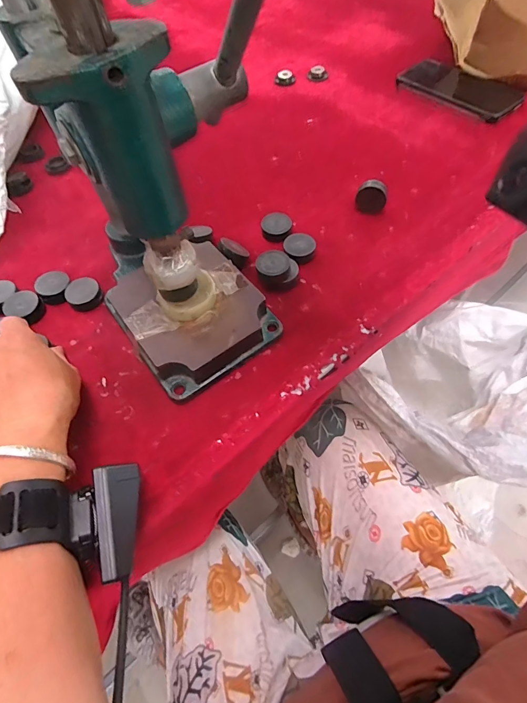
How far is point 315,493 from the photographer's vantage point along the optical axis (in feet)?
1.41

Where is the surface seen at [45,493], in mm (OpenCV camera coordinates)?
(-124, 81, 217)

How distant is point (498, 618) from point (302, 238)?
366 millimetres

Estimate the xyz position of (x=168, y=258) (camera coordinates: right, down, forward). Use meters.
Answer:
(-0.070, -0.068, 0.279)

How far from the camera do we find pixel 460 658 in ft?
0.88

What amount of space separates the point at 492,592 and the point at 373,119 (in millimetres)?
577

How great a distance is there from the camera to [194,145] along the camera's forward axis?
0.53 metres

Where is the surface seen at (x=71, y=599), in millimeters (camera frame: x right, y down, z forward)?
(-104, 134, 206)

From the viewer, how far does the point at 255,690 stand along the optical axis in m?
0.33

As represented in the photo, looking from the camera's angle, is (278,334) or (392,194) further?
(392,194)

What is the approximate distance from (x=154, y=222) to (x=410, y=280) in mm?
251

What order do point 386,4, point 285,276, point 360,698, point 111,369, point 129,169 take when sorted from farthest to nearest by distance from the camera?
point 386,4, point 285,276, point 111,369, point 360,698, point 129,169

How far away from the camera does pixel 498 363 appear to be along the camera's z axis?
0.61 m

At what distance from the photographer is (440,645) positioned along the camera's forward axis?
0.913 ft

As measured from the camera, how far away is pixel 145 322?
1.077ft

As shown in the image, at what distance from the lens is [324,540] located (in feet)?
1.37

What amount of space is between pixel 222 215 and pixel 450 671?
0.45 meters

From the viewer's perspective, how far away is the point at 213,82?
0.23 m

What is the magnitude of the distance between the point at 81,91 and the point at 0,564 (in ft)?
0.77

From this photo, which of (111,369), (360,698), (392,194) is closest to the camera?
(360,698)

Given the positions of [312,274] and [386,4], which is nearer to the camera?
[312,274]

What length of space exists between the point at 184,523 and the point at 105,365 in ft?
0.49

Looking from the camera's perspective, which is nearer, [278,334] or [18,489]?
[18,489]
